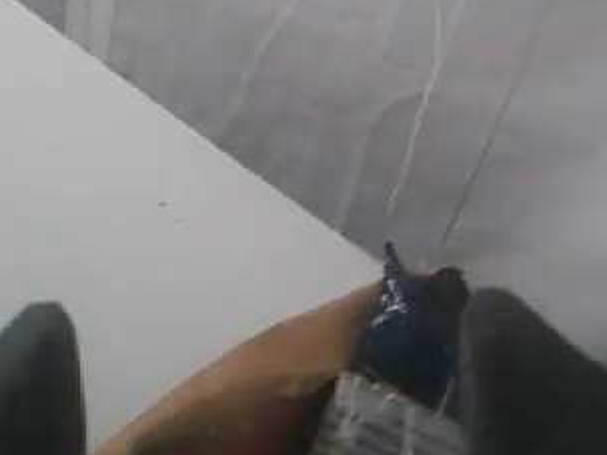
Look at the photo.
i need the depth for the point at [351, 79]
Round it. Approximately 72cm.
What's the camera's distance to the point at [247, 391]? Round it. It's about 25cm away.
depth from camera for the point at [531, 103]
Round it. Maybe 64cm.
which of the point at [467, 97] and the point at [7, 395] does the camera see from farther away Looks like the point at [467, 97].
Who is nearer to the camera, the point at [323, 441] or the point at [113, 389]? It's the point at [323, 441].
How far from the point at [531, 103] is the point at [351, 79]? Round it. It comes to 14cm.
